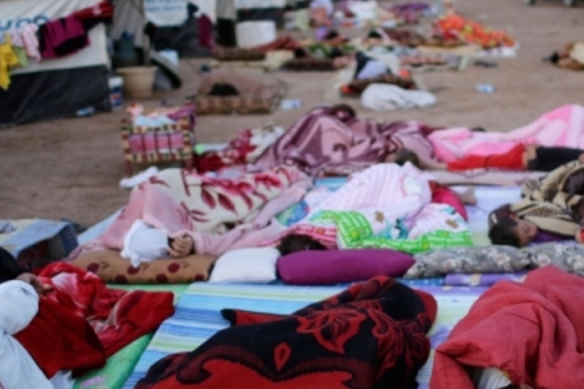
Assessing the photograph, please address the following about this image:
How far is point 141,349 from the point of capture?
4613 mm

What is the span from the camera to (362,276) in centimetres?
531

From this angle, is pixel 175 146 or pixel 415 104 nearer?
pixel 175 146

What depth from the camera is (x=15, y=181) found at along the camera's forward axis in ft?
30.5

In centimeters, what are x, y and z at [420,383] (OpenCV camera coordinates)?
(55, 82, 405)

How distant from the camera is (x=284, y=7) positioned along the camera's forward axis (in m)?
23.1

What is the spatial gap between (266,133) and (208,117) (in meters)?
3.36

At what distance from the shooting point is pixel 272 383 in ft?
12.1

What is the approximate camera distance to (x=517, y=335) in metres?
3.54

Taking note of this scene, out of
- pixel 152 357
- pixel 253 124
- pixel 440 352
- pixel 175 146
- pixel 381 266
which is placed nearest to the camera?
pixel 440 352

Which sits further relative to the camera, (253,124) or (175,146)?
(253,124)

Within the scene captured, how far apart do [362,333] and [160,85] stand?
37.5 feet

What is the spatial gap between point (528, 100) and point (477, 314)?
9.05m

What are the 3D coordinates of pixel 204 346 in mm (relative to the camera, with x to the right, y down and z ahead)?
(-352, 613, 3876)

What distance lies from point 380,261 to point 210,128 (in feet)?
21.0

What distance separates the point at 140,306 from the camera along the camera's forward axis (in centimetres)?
493

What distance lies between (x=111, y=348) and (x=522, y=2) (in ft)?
98.9

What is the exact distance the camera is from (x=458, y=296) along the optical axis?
4.96m

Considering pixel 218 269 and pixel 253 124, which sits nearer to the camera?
pixel 218 269

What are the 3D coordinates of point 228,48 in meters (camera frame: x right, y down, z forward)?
(-1.18, -2.75, 18.72)

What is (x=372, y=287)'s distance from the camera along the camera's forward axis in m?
4.58

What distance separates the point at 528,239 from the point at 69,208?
4111 mm

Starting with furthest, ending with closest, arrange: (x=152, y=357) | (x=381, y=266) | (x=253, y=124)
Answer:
1. (x=253, y=124)
2. (x=381, y=266)
3. (x=152, y=357)
